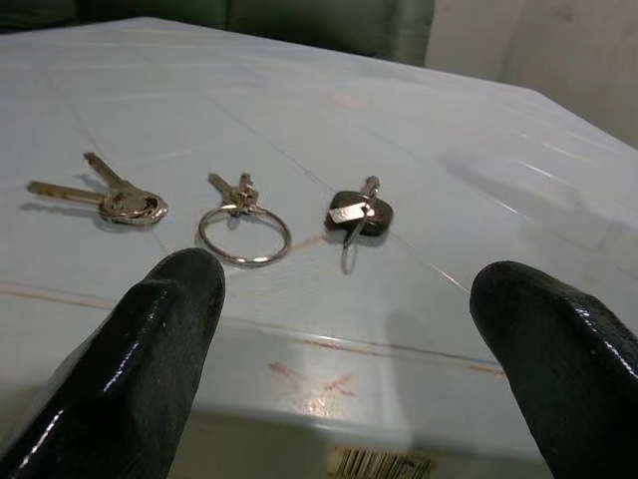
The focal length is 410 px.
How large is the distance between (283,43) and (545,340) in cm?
74.3

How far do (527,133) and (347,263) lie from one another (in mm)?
407

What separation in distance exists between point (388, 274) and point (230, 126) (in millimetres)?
193

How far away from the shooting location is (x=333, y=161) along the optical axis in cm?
28.9

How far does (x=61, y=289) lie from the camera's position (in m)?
0.14

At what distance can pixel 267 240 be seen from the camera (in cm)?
19.1

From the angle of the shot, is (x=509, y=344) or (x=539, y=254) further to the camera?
(x=539, y=254)

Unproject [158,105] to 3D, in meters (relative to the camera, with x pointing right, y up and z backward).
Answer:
(-0.135, 0.109, -0.326)

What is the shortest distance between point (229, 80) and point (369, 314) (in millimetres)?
362

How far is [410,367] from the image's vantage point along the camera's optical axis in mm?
142

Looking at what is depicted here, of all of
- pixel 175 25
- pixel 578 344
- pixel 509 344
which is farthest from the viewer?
pixel 175 25

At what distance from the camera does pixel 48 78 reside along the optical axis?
1.099 ft

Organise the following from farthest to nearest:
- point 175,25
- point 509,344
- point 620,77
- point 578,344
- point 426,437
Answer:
point 620,77 > point 175,25 > point 426,437 > point 509,344 > point 578,344

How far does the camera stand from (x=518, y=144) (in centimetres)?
43.8

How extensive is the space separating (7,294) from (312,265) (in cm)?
11.2

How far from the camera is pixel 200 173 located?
0.771 feet

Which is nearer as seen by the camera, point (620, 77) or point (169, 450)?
point (169, 450)

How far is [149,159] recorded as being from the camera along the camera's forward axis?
0.24 m

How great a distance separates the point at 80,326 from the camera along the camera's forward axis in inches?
5.08

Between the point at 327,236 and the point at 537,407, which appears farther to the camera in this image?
the point at 327,236

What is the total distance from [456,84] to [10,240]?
68.9 cm

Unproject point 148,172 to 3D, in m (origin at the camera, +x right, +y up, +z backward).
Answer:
(-0.098, 0.037, -0.224)

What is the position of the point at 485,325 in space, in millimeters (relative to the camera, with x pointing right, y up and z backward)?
(40, -21, -98)
